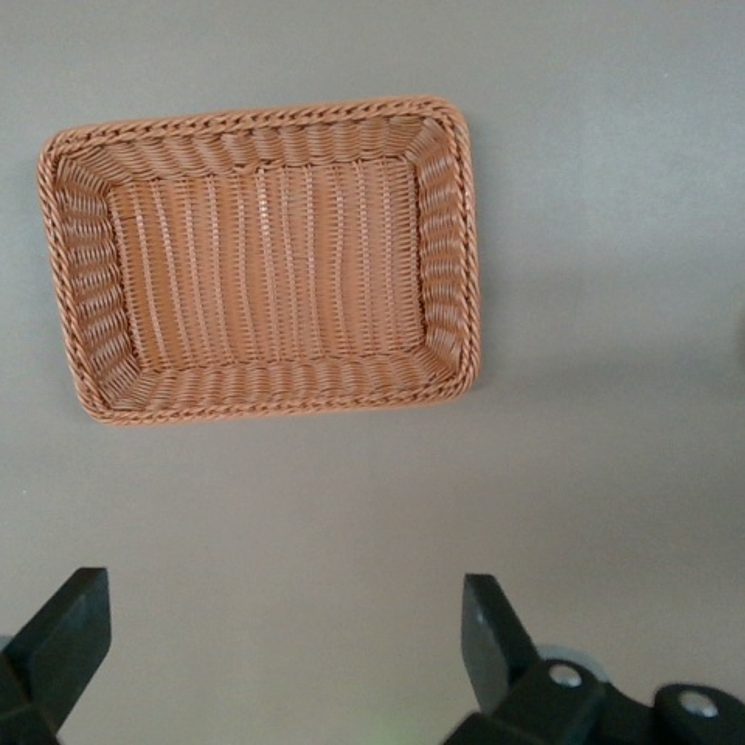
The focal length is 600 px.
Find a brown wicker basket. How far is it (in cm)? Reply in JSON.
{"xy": [273, 259], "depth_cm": 54.5}
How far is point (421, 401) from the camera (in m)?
0.51
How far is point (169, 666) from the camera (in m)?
0.64
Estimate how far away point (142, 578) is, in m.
0.62
